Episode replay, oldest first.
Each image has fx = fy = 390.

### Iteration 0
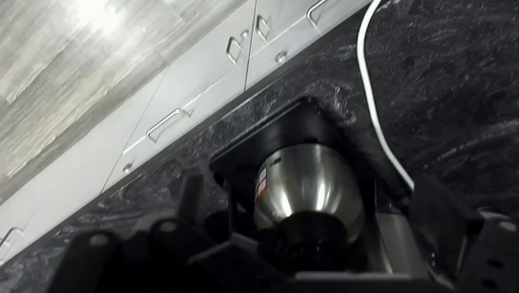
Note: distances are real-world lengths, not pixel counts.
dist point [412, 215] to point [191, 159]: 54.4cm.
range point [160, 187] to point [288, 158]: 25.3cm.
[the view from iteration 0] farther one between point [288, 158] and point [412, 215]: Point [288, 158].

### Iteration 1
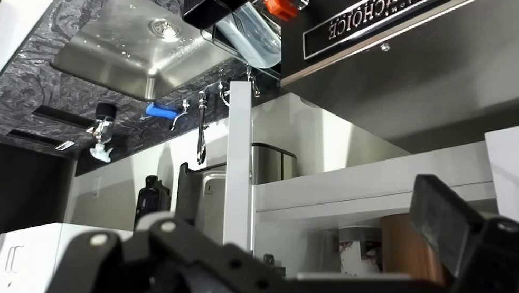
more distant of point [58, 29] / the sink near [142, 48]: The sink near [142, 48].

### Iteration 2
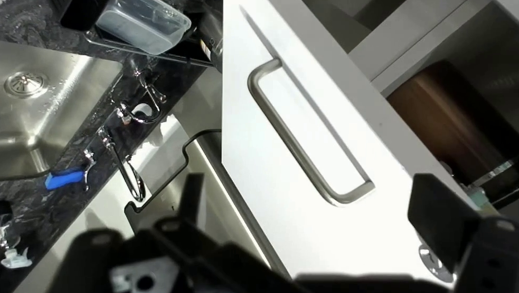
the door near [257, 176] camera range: 46.2cm.
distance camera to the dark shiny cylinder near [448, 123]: 52.7cm.
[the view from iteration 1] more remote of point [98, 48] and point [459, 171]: Point [98, 48].
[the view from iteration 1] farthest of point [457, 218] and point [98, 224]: Point [98, 224].
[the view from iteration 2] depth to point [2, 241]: 128.7cm.
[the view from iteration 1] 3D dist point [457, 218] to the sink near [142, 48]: 149.2cm.
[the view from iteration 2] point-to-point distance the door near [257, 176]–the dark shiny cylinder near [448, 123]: 26.5cm.
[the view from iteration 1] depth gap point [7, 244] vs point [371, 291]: 190.3cm.
